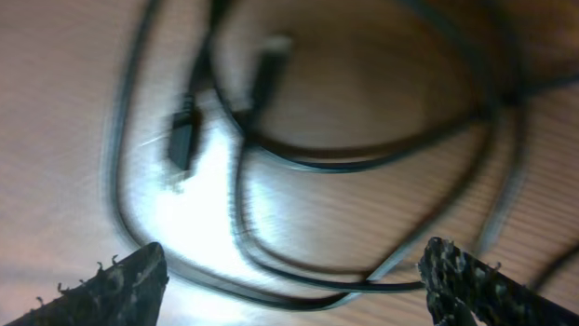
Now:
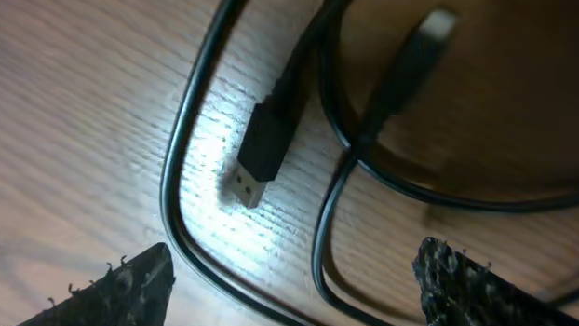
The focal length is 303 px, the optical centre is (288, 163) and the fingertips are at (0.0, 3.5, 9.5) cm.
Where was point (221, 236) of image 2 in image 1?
[165, 226]
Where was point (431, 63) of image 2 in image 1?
[276, 70]
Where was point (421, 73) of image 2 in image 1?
[273, 76]
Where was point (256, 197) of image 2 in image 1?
[181, 184]
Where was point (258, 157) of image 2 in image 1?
[180, 153]
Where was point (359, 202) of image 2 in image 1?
[262, 177]
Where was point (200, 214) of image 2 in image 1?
[146, 210]
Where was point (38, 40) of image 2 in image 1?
out of view
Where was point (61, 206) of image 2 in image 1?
[25, 223]
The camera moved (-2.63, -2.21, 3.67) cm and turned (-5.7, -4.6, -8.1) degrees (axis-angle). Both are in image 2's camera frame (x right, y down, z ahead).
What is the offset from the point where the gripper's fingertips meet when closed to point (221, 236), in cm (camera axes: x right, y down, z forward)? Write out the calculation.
Match in image 1: (165, 226)
Lens distortion: small
Without the rotation = (165, 226) rotated by (5.7, 4.6, 8.1) degrees = (189, 178)
Disparity in y = 178 - 236 = -58 px
Pixels from centre = 178 - 163 = 15 px
Depth = (focal length * move down - pixels from centre * move ahead) / disparity = (303 * (-2.21) - 15 * 3.67) / (-58) = (-669.63 - 55.05) / (-58) = -724.68 / (-58) = 12.5 cm
Right of the camera = (x - centre x) * depth / focal length = (221 - 288) * 12.5 / 303 = -2.8 cm
Down from the camera = (y - centre y) * depth / focal length = (236 - 163) * 12.5 / 303 = 3.0 cm
Offset = (right, down, depth) - fingertips = (-2.8, 3.0, 12.5) - (0.0, 3.5, 9.5) = (-2.8, -0.5, 3.0) cm
If I closed now, would that point be between the fingertips? no
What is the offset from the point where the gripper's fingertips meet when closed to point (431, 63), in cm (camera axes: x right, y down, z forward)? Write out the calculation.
Match in image 1: (276, 70)
Lens distortion: small
Without the rotation = (276, 70) rotated by (5.7, 4.6, 8.1) degrees = (316, 37)
Disparity in x = 316 - 431 = -115 px
Pixels from centre = 316 - 288 = 28 px
Depth = (focal length * move right - pixels from centre * move ahead) / disparity = (303 * (-2.63) - 28 * 3.67) / (-115) = (-796.89 - 102.76) / (-115) = -899.65 / (-115) = 7.8 cm
Right of the camera = (x - centre x) * depth / focal length = (431 - 288) * 7.8 / 303 = 3.7 cm
Down from the camera = (y - centre y) * depth / focal length = (63 - 163) * 7.8 / 303 = -2.6 cm
Offset = (right, down, depth) - fingertips = (3.7, -2.6, 7.8) - (0.0, 3.5, 9.5) = (3.7, -6.1, -1.7) cm
If I closed now, would that point be between the fingertips? no
